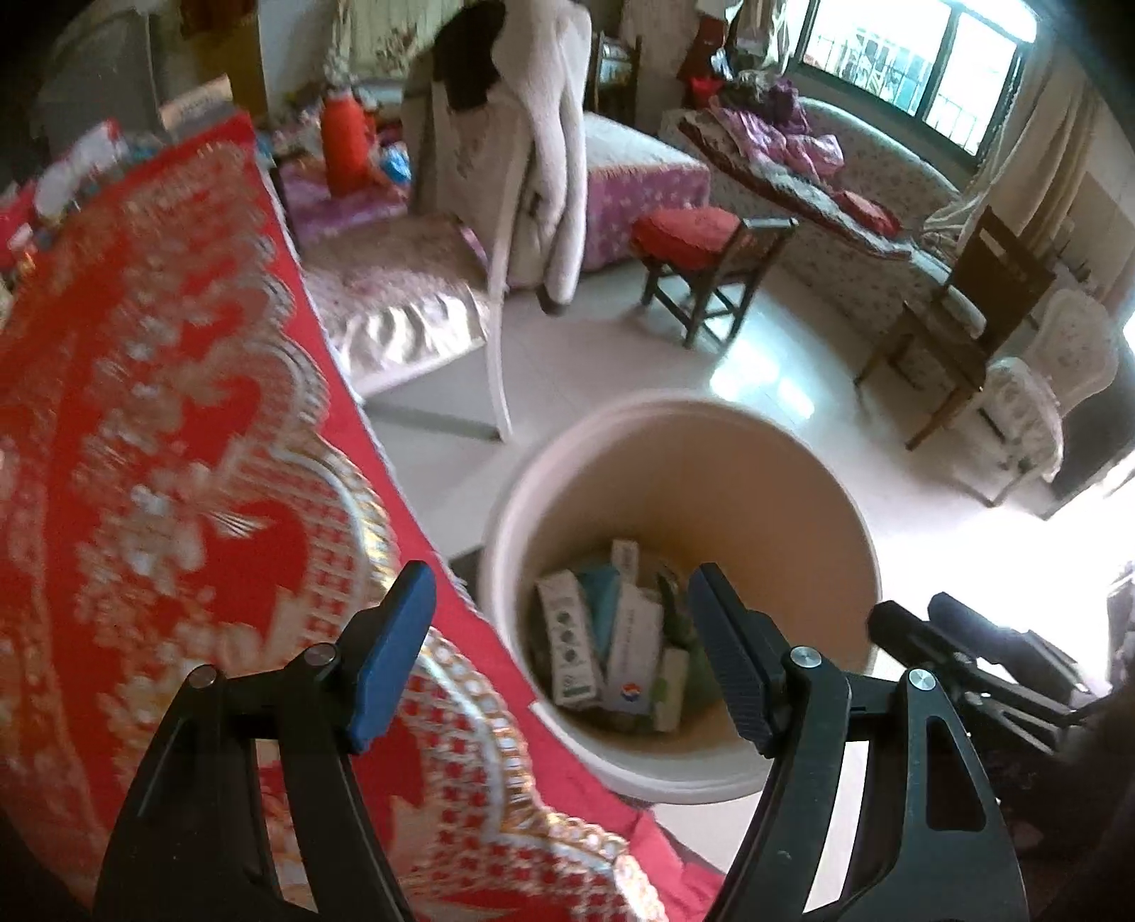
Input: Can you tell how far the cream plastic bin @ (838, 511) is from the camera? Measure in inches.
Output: 10.6
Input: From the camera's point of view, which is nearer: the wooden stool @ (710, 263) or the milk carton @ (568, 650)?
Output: milk carton
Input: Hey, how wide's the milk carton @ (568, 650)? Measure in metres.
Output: 0.037
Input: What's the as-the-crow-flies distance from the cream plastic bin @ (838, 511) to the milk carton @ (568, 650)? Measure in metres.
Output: 0.237
